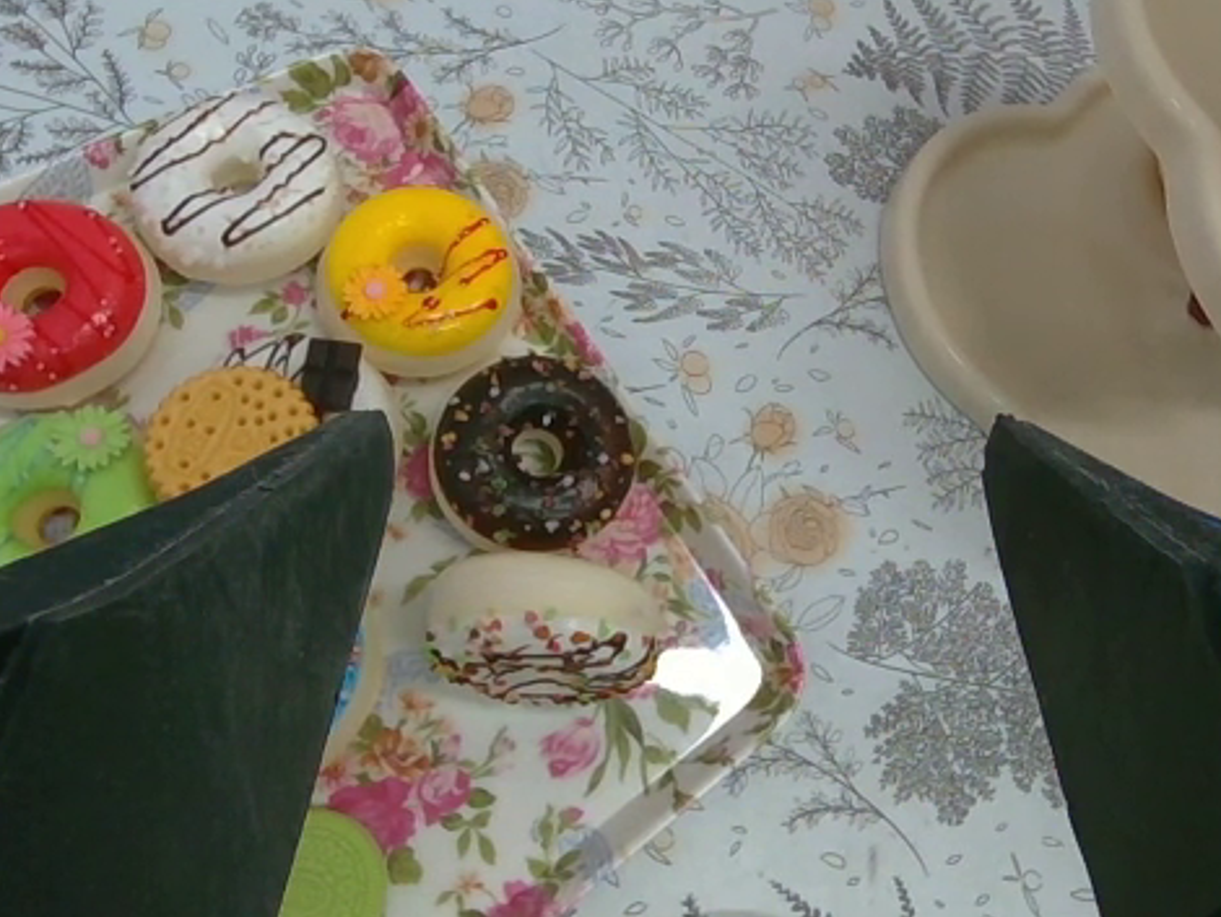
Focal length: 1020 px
**Question:** Would the test x > width / 2 evaluate to true for the white donut @ (237, 193)? Format: JSON
**Answer:** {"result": "no"}

**Question:** In the image, which direction should the white donut @ (237, 193) be nudged to increase its distance from the chocolate donut @ (526, 406), right or left? Format: JSON
**Answer:** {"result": "left"}

